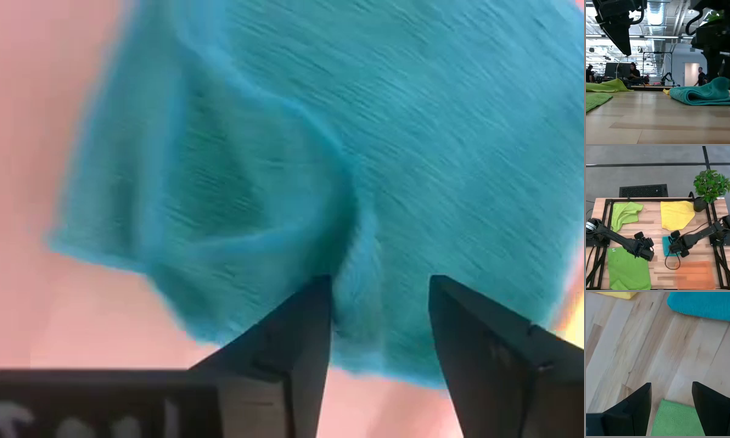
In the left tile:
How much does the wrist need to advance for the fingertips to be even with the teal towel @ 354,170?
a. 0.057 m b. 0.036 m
b
